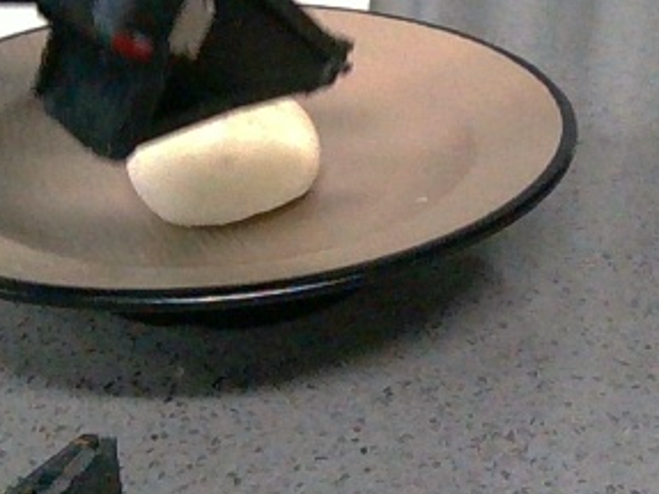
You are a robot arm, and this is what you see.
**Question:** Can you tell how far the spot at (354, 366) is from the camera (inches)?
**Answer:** 10.0 in

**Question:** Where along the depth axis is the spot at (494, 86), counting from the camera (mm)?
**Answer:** 320 mm

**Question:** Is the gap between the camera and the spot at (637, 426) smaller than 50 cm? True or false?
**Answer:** True

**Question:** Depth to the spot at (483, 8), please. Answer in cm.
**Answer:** 56.8 cm

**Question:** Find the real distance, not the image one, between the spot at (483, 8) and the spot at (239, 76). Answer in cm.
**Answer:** 35.9 cm

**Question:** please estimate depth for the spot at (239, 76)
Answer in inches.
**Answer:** 9.7 in

